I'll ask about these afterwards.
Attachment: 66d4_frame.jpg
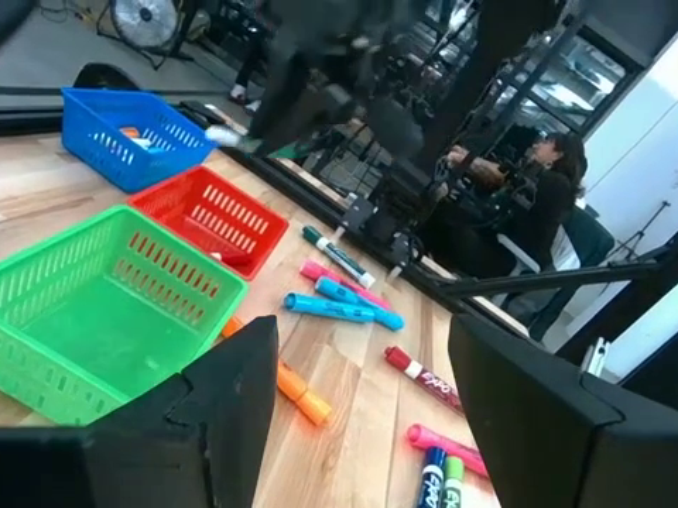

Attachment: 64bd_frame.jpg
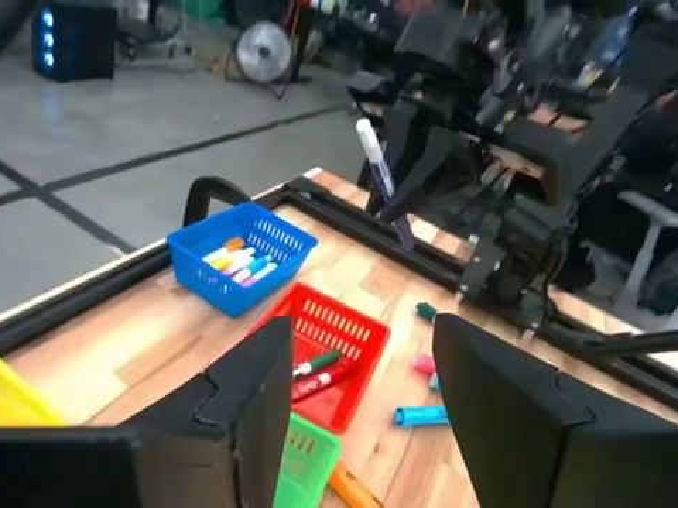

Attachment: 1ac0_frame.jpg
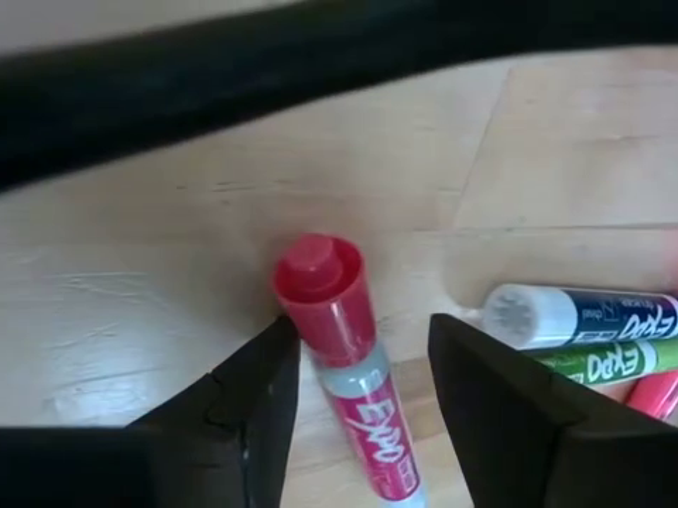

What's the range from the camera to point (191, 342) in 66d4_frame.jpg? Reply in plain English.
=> From where the picture was taken, point (191, 342) in 66d4_frame.jpg is about 1.1 ft away.
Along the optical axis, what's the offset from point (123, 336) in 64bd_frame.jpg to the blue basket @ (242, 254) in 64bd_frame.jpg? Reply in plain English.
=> The blue basket @ (242, 254) in 64bd_frame.jpg is farther from the camera than point (123, 336) in 64bd_frame.jpg by 0.5 ft.
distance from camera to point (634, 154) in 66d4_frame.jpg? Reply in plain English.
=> Looking through the camera, point (634, 154) in 66d4_frame.jpg is about 12.1 ft away.
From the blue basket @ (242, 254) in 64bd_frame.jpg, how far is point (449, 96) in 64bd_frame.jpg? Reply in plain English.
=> As the crow flies, the blue basket @ (242, 254) in 64bd_frame.jpg to point (449, 96) in 64bd_frame.jpg is 1.1 ft.
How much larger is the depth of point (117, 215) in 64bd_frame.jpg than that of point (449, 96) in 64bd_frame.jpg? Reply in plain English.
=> The depth of point (117, 215) in 64bd_frame.jpg minus the depth of point (449, 96) in 64bd_frame.jpg comes out to 5.6 ft.
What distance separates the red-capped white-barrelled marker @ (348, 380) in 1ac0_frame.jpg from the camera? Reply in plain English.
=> The red-capped white-barrelled marker @ (348, 380) in 1ac0_frame.jpg sits 0.3 ft from the camera.
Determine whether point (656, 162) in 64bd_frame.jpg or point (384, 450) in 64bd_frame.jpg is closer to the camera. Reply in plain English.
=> In the depth comparison of point (656, 162) in 64bd_frame.jpg and point (384, 450) in 64bd_frame.jpg, the closer one is point (384, 450) in 64bd_frame.jpg.
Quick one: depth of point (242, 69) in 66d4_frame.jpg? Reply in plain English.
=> The depth at point (242, 69) in 66d4_frame.jpg is 14.8 ft.
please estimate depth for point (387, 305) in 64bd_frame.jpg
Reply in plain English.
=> In camera coordinates, point (387, 305) in 64bd_frame.jpg has a depth of 2.0 ft.
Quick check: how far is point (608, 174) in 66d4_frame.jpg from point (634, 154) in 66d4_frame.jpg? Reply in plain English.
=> Point (634, 154) in 66d4_frame.jpg lies at a distance from point (608, 174) in 66d4_frame.jpg of about 0.8 ft.
